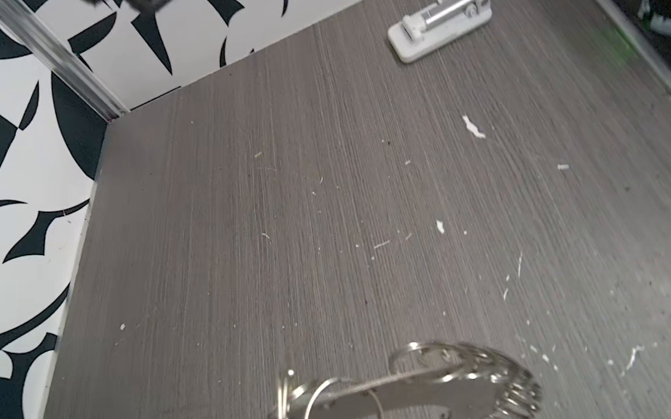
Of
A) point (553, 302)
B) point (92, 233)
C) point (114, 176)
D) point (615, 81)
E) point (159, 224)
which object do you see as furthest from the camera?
point (114, 176)

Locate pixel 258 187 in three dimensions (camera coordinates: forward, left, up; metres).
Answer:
(0.501, 0.100, 0.026)

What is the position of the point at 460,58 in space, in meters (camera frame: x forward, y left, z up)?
(0.495, -0.139, 0.163)

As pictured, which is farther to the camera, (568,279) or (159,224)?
(159,224)

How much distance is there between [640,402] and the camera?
0.972ft

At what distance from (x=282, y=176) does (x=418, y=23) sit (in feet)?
0.784

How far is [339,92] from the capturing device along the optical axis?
0.533m

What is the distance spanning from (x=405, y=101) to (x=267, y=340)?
30.0cm

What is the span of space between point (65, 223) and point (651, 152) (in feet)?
2.369

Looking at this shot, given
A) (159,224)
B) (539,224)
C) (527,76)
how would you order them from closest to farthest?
(539,224) < (527,76) < (159,224)

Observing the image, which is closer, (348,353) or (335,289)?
(348,353)

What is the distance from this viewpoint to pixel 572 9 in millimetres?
477

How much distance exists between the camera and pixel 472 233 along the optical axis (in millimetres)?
388

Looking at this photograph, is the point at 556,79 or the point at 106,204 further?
the point at 106,204

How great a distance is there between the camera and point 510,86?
0.454 meters

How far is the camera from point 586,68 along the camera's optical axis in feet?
1.433

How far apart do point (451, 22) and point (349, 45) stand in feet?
0.438

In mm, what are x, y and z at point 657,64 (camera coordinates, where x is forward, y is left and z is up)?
(415, -288, 122)

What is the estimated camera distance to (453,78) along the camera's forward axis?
0.484 metres

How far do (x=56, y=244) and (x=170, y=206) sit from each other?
0.666 ft

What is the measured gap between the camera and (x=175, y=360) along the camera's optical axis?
41.5cm

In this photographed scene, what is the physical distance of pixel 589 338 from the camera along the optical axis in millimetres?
323

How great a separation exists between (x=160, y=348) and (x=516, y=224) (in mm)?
385
